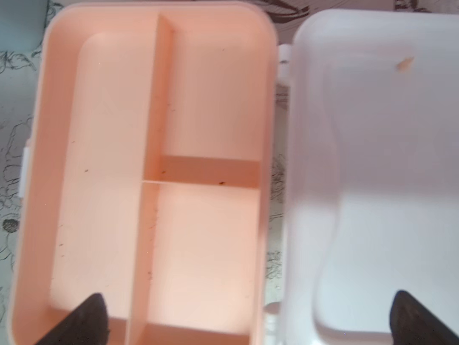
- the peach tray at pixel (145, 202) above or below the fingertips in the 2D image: Above
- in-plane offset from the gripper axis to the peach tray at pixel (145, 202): Left: 0.067 meters, then down: 0.025 meters
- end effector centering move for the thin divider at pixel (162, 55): Left: 0.059 meters, then up: 0.053 meters
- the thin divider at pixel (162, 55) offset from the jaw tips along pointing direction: 0.137 meters
